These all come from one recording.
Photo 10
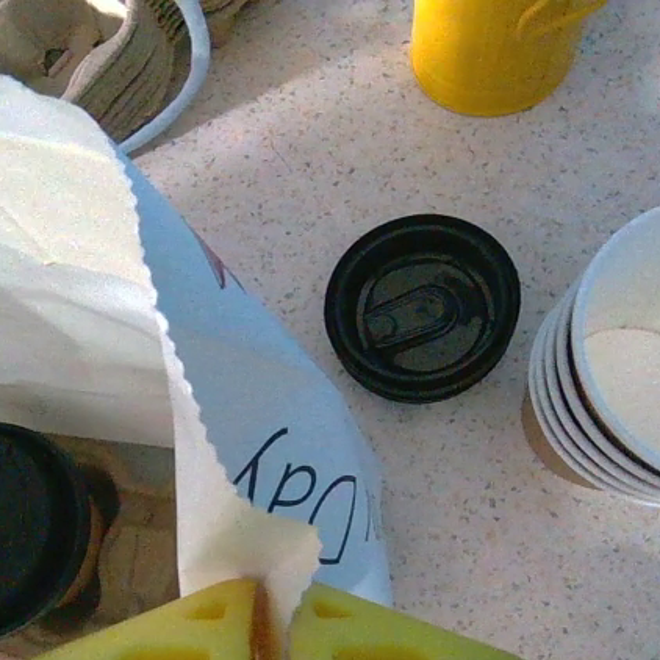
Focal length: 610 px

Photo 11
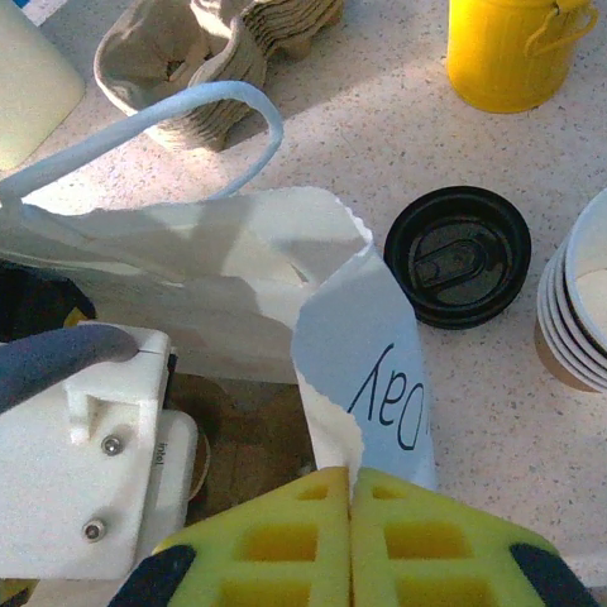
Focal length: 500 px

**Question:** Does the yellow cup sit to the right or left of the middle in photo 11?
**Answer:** Right.

